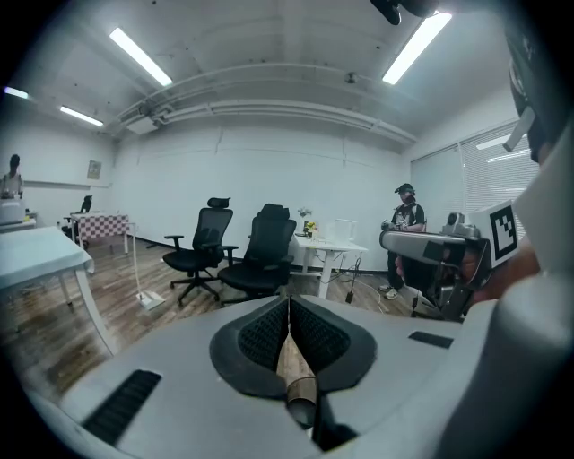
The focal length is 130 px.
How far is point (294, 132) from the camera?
2203mm

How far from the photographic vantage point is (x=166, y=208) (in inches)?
91.94

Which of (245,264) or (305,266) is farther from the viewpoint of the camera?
(305,266)

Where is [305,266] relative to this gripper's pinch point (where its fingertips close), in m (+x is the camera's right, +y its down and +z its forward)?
(0.280, 0.557, 1.998)

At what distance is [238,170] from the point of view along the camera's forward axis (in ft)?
7.47

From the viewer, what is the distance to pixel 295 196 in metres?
2.29

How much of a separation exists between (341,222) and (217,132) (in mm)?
2892

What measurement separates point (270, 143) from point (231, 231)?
1774 mm

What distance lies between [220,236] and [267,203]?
1.09 m

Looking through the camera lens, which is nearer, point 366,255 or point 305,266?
point 305,266

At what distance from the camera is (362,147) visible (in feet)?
7.16

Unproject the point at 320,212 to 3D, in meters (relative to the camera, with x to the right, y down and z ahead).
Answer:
(0.577, -0.276, 2.300)

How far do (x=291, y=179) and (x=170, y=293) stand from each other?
2.38m

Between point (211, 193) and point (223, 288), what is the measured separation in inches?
69.03

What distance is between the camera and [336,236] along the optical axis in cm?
118.6

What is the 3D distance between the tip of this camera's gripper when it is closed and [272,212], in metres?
1.47

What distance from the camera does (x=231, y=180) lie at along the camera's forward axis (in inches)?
90.36

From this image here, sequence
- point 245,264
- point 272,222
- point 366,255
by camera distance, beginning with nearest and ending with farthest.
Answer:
point 245,264 → point 272,222 → point 366,255

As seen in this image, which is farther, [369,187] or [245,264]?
[369,187]

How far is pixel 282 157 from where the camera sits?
2.24 meters

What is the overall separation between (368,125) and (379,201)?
1390 mm

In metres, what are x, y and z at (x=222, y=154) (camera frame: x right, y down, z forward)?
(-1.236, -1.423, 2.254)

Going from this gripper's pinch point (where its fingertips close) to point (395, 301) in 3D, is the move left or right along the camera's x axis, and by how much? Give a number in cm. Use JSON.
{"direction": "right", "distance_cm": 147.4}

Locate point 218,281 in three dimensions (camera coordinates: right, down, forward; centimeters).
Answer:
(-94.2, 71.6, 166.1)

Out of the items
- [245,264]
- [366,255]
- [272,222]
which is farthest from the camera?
[366,255]

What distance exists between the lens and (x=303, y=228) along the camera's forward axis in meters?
1.96

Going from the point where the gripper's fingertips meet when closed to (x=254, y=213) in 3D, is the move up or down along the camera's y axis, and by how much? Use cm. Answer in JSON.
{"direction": "up", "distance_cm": 31.9}
